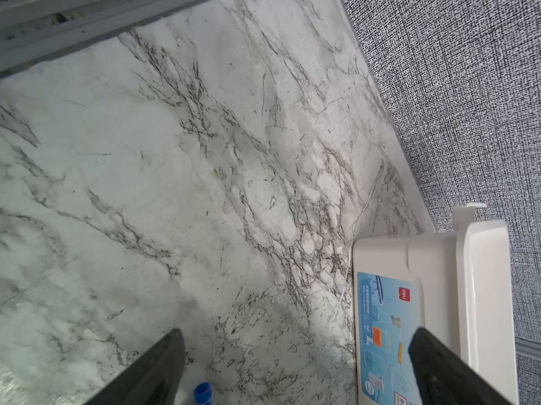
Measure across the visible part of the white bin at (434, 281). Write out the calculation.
Real span ≈ 26.6 cm
Opposite edges: (355, 311), (512, 303)
Span in the image = sqrt((512 - 355)^2 + (311 - 303)^2) = 157 px
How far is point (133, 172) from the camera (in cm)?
20.8
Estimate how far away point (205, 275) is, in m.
0.243
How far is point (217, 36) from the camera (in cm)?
26.4
